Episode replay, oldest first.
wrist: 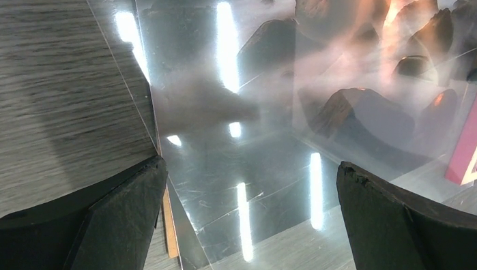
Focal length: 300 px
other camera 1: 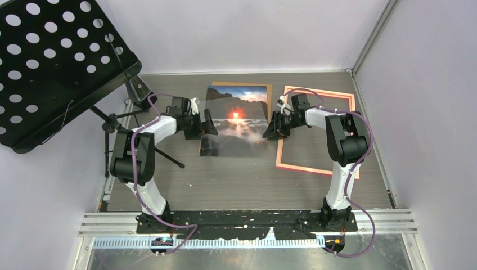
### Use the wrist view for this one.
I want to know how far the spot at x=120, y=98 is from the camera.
Around 13.6 cm

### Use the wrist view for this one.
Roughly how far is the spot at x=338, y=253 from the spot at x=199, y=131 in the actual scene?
Around 21.2 cm

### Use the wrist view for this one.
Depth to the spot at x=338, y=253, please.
Around 28.7 cm

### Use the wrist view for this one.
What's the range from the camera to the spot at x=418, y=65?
Around 22.7 cm

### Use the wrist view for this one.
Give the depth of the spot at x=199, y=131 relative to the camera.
Around 15.8 cm

